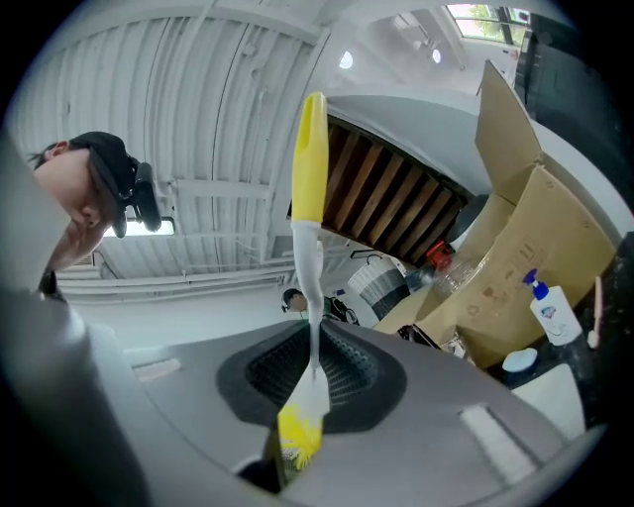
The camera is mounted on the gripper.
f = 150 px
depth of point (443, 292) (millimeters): 548
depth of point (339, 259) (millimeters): 3175
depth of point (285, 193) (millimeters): 1674
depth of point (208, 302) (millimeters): 1943
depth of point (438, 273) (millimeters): 596
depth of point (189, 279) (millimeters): 1669
